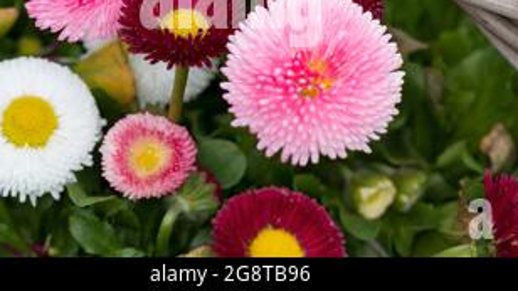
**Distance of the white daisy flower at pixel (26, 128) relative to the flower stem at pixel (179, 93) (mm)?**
43 mm

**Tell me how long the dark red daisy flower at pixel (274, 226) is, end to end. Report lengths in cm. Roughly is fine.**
3 cm

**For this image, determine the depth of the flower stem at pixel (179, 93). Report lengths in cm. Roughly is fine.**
43 cm

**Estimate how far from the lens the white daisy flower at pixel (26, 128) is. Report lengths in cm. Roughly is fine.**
43 cm

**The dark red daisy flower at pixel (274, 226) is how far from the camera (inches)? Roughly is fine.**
16 in

